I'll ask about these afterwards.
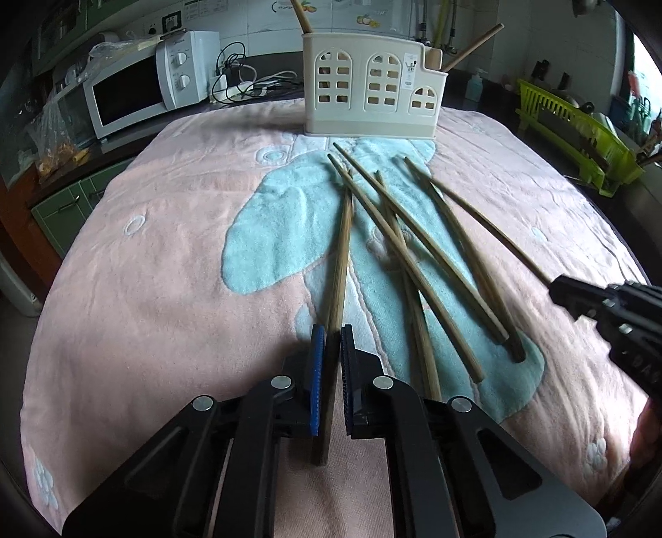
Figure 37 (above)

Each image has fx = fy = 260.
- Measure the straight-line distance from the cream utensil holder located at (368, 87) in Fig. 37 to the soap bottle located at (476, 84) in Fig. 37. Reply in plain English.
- About 91.1 centimeters.
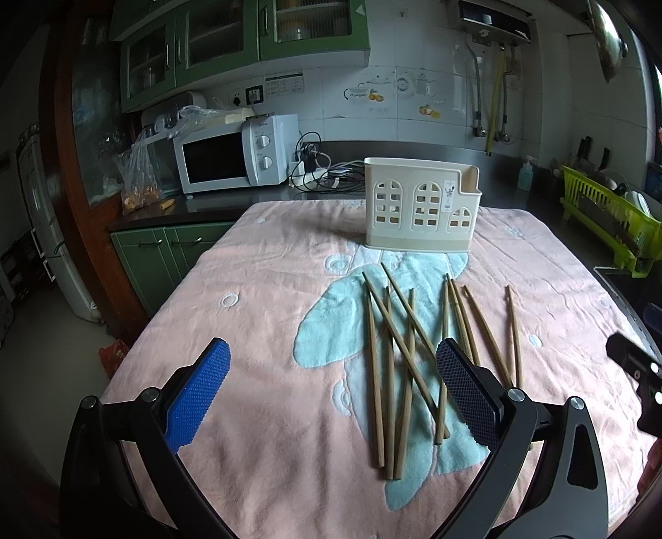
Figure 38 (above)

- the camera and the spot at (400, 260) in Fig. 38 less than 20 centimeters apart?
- no
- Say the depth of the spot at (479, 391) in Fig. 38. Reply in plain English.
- It's about 6.9 centimeters away.
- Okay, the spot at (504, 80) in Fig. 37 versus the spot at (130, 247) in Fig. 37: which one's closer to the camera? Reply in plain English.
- It looks like the spot at (130, 247) in Fig. 37 is nearer.
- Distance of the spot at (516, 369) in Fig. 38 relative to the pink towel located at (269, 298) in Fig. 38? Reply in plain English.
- Roughly 31.5 centimeters.
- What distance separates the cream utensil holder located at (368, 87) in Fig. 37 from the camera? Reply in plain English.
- Roughly 25.7 centimeters from the viewpoint.
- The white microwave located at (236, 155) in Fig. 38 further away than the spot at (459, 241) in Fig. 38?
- yes
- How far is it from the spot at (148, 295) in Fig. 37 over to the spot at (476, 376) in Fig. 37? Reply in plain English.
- Close to 20.8 centimeters.
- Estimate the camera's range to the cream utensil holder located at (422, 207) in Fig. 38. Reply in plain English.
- It's about 37.4 centimeters away.
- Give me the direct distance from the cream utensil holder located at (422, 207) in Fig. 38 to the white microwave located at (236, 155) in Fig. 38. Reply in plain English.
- Close to 69.2 centimeters.
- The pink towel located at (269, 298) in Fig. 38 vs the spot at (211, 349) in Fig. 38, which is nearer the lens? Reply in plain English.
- The spot at (211, 349) in Fig. 38 sits closer.
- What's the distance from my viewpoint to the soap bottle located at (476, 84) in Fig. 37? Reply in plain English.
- Around 73.8 centimeters.
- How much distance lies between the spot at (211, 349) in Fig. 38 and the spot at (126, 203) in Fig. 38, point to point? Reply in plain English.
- Close to 112.7 centimeters.
